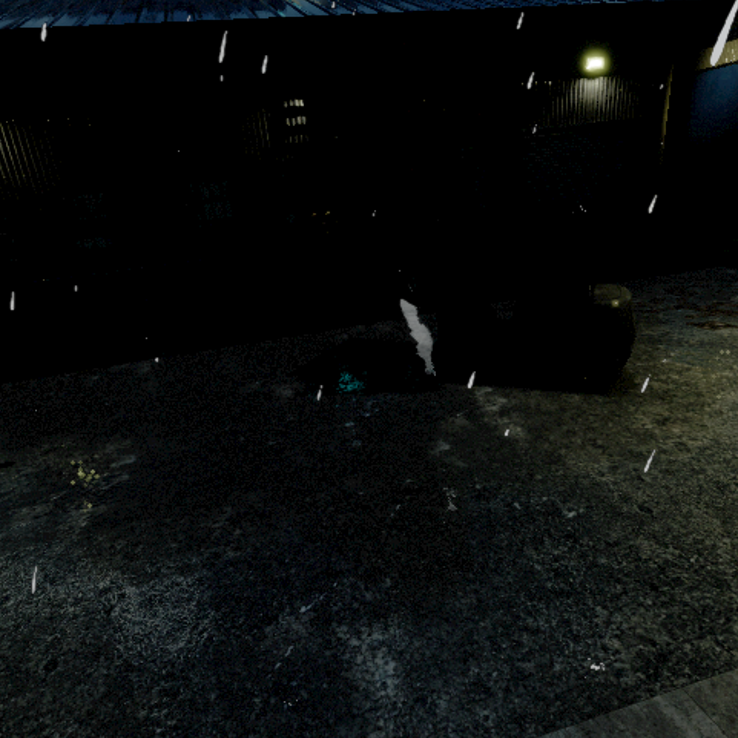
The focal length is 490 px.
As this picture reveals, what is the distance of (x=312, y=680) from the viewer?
3028 mm

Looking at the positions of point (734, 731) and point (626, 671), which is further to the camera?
point (626, 671)

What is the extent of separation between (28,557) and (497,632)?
4.01 m

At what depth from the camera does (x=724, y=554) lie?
379 cm

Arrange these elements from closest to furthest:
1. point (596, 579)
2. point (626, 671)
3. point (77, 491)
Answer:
point (626, 671) < point (596, 579) < point (77, 491)

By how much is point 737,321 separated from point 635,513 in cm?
621

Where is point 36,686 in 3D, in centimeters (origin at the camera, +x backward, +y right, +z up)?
(-308, -216, -206)

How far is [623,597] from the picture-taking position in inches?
137

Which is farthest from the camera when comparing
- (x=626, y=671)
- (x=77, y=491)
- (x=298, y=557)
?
(x=77, y=491)

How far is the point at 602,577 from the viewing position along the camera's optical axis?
12.0 ft

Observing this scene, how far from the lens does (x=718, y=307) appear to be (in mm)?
9458

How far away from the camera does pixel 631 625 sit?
3279 millimetres

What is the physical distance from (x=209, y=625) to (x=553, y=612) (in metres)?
2.38

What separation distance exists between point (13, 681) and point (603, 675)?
372cm

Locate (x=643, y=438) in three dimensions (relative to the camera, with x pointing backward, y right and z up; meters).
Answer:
(-5.39, 2.89, -0.73)

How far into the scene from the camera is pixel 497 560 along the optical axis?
387 cm

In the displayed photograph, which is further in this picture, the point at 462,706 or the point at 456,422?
the point at 456,422

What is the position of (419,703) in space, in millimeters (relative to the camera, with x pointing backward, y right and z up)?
(-2868, 282, -1930)

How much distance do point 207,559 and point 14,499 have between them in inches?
106

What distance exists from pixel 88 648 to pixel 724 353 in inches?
332

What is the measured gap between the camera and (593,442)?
5.38 meters

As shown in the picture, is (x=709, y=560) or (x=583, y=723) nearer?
(x=583, y=723)

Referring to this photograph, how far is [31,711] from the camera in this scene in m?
2.93
